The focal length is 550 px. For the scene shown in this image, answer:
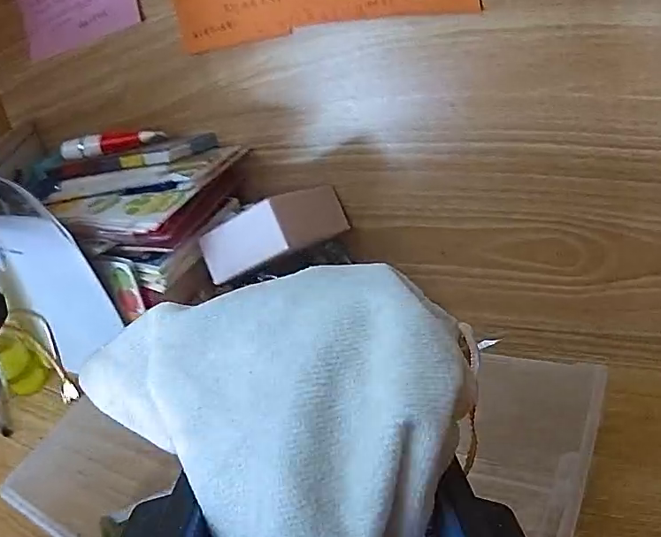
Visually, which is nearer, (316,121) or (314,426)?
(314,426)

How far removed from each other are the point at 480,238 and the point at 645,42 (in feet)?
0.541

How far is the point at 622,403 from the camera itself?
285 mm

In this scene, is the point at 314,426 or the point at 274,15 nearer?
the point at 314,426

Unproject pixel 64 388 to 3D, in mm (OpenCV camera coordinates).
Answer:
(-226, 98, 417)

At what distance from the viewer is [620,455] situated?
257mm

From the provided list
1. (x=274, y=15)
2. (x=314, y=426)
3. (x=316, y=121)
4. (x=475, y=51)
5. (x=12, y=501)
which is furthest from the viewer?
(x=316, y=121)

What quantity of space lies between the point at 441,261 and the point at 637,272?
0.436 feet

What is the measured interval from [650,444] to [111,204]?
366 millimetres

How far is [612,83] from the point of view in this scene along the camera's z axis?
0.258 metres

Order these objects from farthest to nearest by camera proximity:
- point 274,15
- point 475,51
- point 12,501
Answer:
point 274,15 → point 475,51 → point 12,501

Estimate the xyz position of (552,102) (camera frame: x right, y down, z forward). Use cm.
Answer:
(12.4, -9.5, 28.0)

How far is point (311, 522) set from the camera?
8.0 cm

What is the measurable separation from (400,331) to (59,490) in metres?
0.249

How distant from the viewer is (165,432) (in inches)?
3.88

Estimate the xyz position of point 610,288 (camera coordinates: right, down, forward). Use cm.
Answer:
(17.9, 1.0, 31.9)

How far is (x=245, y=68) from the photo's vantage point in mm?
357

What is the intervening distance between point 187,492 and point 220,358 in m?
0.027

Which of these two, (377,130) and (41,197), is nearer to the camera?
(377,130)

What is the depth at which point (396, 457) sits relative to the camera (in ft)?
0.283

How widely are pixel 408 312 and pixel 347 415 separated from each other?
2.4 cm

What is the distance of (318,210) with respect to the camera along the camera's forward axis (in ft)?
1.177

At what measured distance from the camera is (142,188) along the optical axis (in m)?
0.353
